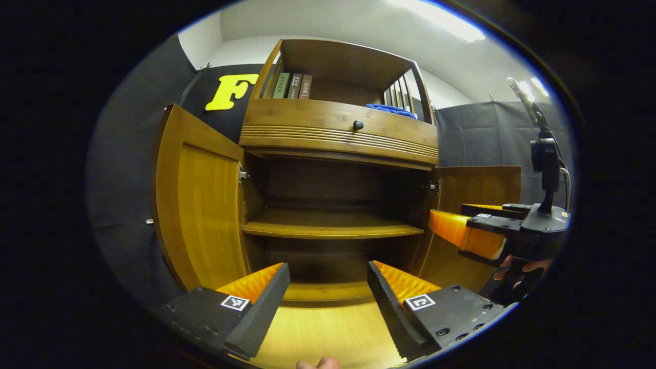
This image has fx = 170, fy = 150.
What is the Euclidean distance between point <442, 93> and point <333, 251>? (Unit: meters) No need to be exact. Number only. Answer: 1.90
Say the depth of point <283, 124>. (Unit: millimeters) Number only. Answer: 358
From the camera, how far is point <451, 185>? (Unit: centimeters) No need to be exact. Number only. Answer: 34
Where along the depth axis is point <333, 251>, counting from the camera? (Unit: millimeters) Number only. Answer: 796
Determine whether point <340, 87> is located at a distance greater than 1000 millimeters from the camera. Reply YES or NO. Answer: NO
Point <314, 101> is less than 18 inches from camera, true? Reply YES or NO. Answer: YES
